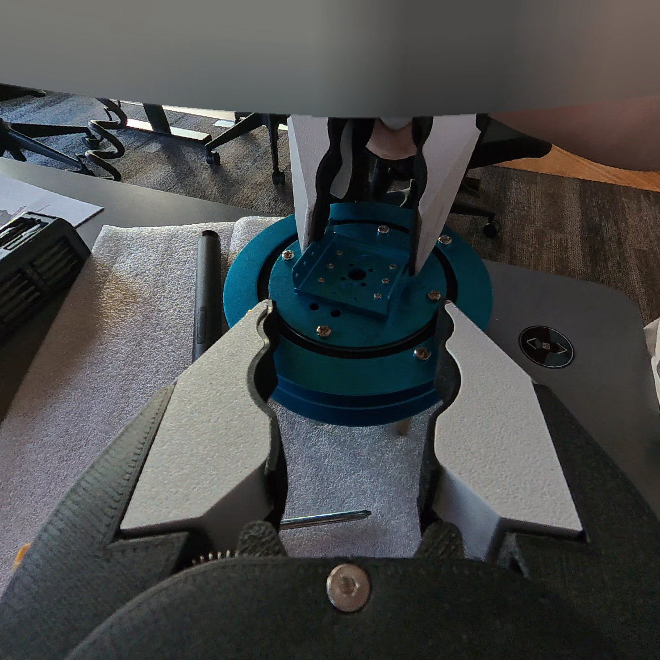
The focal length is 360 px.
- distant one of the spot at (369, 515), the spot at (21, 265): The spot at (21, 265)
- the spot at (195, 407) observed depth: 3.5in
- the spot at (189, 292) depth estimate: 10.6in
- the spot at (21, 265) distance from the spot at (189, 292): 4.0in
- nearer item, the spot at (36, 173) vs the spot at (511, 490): The spot at (511, 490)
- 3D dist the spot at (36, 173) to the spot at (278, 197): 52.5in
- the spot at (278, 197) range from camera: 65.1in
